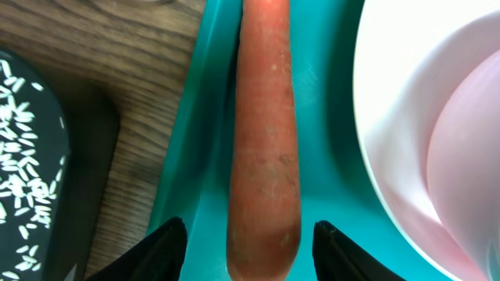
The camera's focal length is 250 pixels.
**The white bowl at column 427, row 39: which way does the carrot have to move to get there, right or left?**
right

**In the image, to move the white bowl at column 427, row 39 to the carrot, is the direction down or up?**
down

